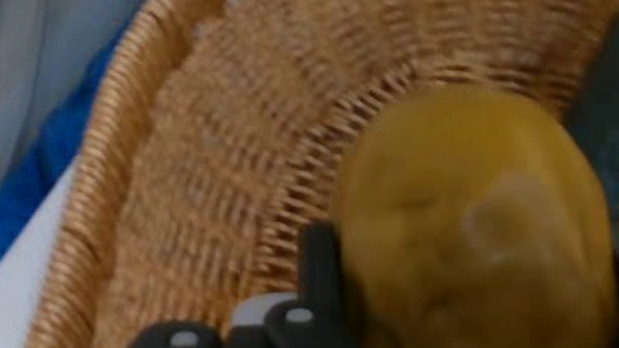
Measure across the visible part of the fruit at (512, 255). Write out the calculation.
Physical size ≈ 4.2 cm
Opposite edges: (344, 269), (611, 247)
Apparent size = √((611 − 344)² + (269 − 247)²) = 268 px
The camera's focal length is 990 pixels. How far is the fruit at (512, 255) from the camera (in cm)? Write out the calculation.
Distance = focal length × physical size ÷ apparent size = 990 × 4.2 ÷ 268 = 15.5 cm
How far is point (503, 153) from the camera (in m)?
0.156
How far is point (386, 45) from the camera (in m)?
0.369
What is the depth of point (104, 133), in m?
0.296
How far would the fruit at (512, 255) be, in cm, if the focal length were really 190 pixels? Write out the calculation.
Distance = focal length × physical size ÷ apparent size = 190 × 4.2 ÷ 268 = 3.0 cm
